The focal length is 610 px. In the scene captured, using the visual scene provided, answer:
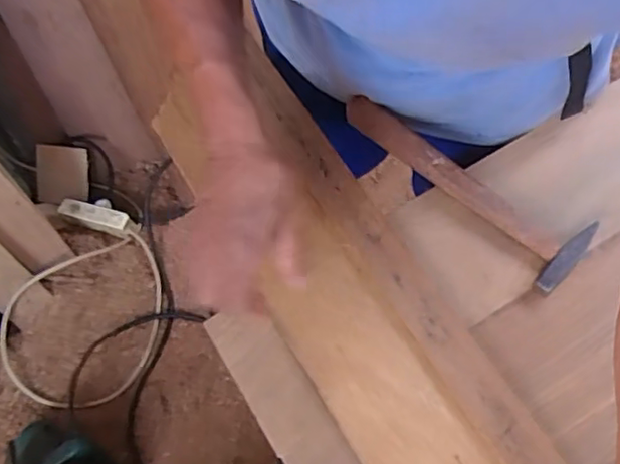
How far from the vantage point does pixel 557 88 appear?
1.890 feet

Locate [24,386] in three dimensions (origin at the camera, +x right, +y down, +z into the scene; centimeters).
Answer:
(-54.7, 30.5, 123.5)

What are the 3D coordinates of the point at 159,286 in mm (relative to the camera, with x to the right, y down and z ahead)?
(-314, 122, 1344)

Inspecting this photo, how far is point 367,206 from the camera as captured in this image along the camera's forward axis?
60.8 centimetres

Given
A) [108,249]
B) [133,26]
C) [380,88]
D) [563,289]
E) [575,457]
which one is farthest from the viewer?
[108,249]

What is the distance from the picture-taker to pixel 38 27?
1.36 m

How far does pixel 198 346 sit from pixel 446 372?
0.81 m

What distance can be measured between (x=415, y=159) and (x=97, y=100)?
100.8 centimetres

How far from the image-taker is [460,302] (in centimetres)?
56.2

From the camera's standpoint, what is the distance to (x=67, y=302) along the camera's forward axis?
4.287 feet

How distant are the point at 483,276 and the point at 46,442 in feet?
2.94

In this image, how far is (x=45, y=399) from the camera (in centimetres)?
124.0

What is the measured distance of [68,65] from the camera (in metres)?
1.40

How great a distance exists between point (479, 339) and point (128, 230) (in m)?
1.01

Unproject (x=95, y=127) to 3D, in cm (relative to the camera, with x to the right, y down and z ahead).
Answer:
(-46.2, -22.3, 144.5)

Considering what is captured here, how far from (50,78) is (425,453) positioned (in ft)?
3.95

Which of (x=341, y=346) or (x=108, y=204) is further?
(x=108, y=204)

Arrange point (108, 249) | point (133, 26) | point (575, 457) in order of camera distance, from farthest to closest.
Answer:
point (108, 249)
point (133, 26)
point (575, 457)

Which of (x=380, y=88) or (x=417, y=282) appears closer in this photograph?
(x=417, y=282)

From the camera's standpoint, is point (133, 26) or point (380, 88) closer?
point (380, 88)

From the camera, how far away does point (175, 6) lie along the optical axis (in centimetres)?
47.8

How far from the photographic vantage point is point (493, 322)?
555 mm

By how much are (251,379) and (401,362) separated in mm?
138
